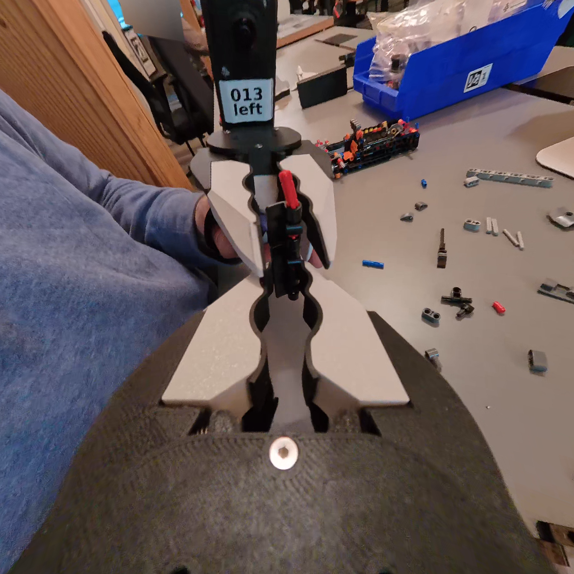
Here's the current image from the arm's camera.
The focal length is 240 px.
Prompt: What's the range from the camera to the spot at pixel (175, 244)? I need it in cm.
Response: 27.2 cm.

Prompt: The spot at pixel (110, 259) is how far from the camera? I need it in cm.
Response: 20.6 cm.

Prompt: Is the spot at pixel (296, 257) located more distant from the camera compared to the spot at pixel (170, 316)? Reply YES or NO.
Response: NO.

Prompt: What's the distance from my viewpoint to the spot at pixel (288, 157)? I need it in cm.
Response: 16.8 cm.

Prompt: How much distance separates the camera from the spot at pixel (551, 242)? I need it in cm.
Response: 24.1 cm.

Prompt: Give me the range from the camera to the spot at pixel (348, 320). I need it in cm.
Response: 9.0 cm.

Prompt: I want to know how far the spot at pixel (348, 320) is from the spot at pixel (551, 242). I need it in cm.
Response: 29.0 cm.

